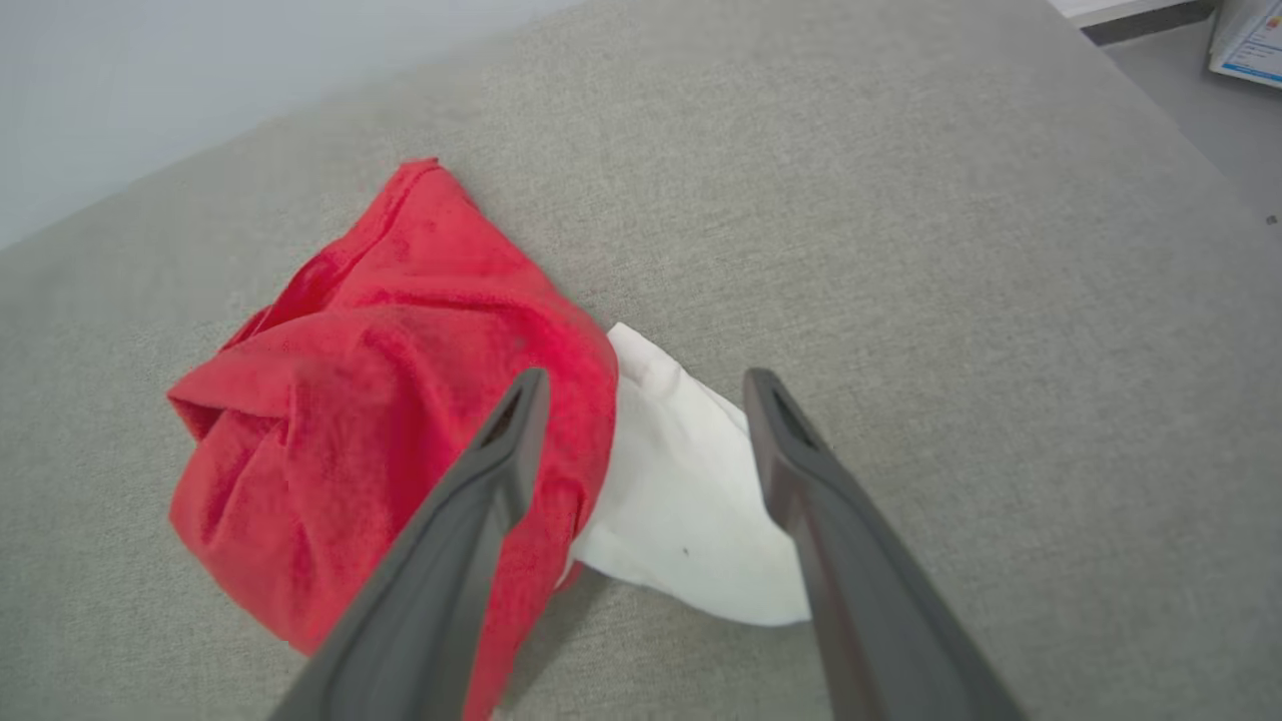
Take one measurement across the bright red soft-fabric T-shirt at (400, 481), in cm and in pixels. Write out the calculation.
Actual span ≈ 13.8 cm
Endpoints: (258, 620), (578, 309)
Span in the image = √((578 − 258)² + (620 − 309)²) = 446 px
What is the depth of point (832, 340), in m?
0.19
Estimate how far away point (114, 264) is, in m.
0.32
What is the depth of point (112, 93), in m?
0.47
